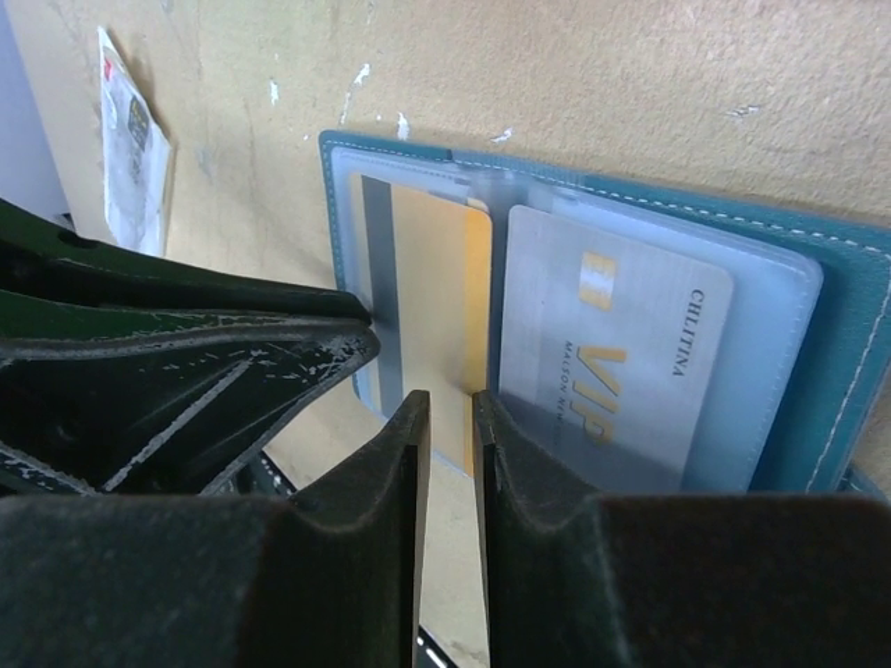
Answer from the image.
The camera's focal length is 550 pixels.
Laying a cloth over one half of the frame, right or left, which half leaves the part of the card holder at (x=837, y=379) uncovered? left
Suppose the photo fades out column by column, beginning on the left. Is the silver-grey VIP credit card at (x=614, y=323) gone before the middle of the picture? no
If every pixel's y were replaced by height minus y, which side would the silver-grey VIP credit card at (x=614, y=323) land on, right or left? right
